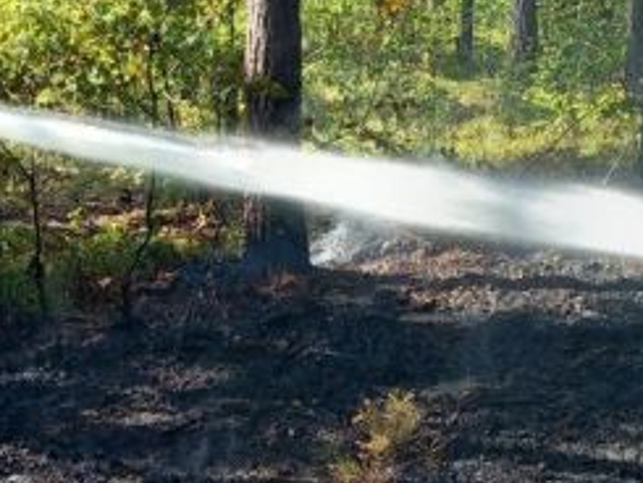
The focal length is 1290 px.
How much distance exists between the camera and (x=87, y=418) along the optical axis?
654 cm

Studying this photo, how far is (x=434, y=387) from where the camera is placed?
22.0 ft

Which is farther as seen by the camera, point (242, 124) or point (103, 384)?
point (242, 124)

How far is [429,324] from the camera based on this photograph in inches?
311

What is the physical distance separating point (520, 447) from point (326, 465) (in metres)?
0.88

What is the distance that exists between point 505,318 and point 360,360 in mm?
1199

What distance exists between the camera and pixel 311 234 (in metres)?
11.3

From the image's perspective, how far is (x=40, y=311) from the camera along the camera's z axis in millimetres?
8322

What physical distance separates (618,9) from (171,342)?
48.9 ft

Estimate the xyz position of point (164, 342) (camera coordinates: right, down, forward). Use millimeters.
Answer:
(-946, 607, 7687)

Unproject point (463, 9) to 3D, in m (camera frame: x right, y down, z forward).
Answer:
(2.88, -4.72, 26.76)

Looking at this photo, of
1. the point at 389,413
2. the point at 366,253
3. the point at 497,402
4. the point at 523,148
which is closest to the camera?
the point at 389,413

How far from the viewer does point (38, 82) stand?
765 centimetres

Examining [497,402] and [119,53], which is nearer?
[497,402]

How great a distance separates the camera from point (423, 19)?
14.6 m

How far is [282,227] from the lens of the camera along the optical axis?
8840 mm

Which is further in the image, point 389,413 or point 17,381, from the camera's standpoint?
point 17,381

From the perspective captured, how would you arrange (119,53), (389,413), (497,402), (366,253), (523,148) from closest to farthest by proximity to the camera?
(389,413), (497,402), (119,53), (366,253), (523,148)

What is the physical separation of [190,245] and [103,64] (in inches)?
94.0

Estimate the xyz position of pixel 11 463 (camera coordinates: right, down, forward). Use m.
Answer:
(-1.46, 1.04, 5.99)

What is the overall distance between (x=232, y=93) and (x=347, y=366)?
2.14 m

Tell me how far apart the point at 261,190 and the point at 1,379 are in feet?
7.60

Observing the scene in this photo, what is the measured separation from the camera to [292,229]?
8.89 metres
